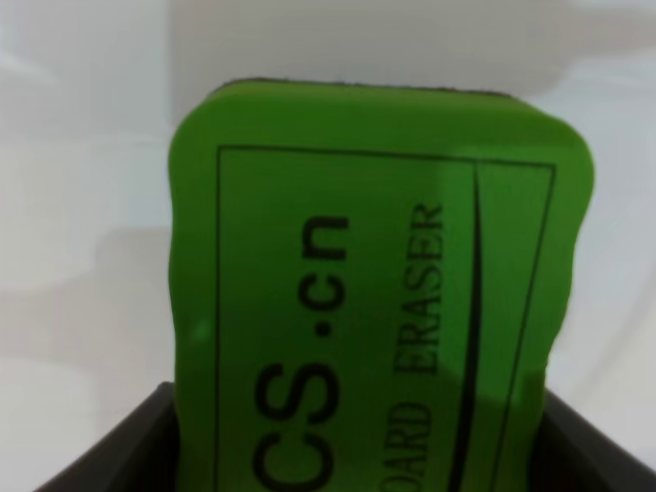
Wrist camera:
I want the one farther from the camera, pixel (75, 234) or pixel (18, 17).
Pixel (75, 234) is the more distant one.
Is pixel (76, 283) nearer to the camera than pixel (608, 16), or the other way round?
Pixel (608, 16) is nearer the lens.
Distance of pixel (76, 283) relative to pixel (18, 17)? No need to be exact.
It's about 3 inches.
